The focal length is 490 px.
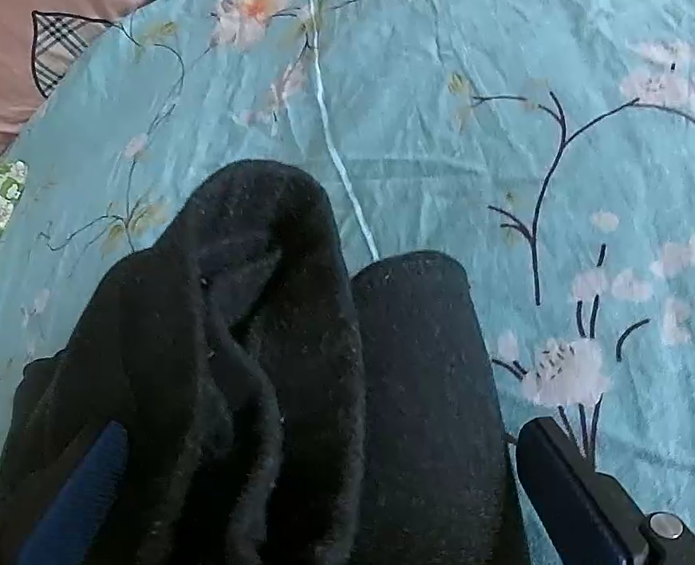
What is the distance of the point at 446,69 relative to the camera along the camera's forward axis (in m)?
0.223

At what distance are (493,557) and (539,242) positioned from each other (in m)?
0.100

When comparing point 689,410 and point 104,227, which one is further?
point 104,227

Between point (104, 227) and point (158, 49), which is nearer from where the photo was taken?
point (104, 227)

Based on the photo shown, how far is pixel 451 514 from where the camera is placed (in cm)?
9.2

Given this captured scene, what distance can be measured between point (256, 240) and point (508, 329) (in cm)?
7.9

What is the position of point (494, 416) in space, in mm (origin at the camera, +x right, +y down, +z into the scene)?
(34, 31, 107)

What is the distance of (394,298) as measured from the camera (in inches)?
4.59

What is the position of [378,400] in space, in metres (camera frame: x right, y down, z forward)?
(0.007, 0.025, 0.103)

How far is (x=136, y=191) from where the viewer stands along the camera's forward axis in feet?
1.223

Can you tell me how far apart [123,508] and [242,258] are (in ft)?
0.217

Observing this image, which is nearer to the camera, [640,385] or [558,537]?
[558,537]

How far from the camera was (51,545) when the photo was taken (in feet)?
0.210

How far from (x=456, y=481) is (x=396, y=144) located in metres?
0.164

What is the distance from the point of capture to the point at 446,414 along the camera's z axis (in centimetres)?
10.2

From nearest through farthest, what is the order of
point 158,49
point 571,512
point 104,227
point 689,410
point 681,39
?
point 571,512, point 689,410, point 681,39, point 104,227, point 158,49

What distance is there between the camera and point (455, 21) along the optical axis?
234mm

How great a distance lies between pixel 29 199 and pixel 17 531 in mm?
632

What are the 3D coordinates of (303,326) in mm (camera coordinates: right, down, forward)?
(-10, 10, 111)

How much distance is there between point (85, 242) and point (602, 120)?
397mm

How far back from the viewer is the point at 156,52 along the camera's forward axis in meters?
0.470

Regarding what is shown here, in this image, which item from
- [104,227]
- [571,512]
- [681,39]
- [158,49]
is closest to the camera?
[571,512]

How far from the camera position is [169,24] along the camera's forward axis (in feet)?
1.552
